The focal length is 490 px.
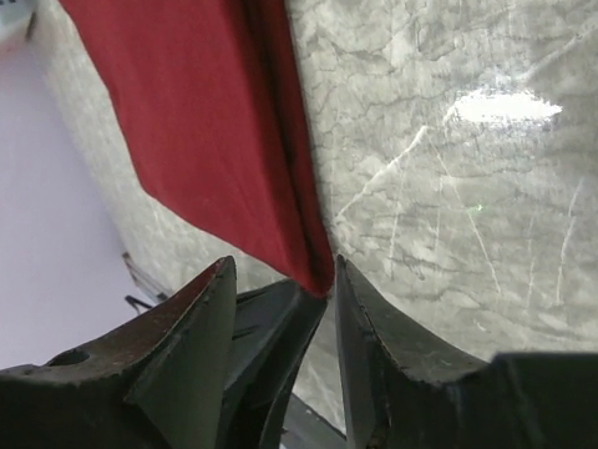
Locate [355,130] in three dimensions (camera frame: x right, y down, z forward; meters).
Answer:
(0.024, -0.040, 0.209)

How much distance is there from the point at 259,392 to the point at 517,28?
0.218 meters

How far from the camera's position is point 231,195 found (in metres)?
0.302

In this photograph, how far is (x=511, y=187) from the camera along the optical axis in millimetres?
159

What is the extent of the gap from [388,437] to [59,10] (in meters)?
0.565

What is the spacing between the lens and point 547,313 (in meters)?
0.172

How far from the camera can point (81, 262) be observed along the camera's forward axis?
2.934ft

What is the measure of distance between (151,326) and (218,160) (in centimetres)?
20.9

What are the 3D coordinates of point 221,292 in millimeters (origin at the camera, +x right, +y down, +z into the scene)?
(-20, 17, 124)

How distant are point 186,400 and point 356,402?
0.103 ft

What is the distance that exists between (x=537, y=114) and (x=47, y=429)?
140 mm

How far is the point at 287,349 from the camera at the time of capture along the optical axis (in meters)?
0.281

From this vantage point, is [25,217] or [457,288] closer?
[457,288]

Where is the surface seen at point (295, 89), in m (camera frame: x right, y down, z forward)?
(-0.001, -0.062, 0.223)

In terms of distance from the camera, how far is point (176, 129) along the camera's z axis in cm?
32.6

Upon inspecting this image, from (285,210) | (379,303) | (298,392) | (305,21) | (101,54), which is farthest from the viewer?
(298,392)

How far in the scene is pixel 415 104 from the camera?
0.174 meters

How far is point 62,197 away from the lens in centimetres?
85.1

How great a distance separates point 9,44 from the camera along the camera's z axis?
0.634 meters

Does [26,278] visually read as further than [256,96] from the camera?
Yes

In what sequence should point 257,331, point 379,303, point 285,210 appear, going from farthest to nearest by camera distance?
point 257,331, point 285,210, point 379,303

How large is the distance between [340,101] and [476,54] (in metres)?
0.071

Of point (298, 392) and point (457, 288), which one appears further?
point (298, 392)
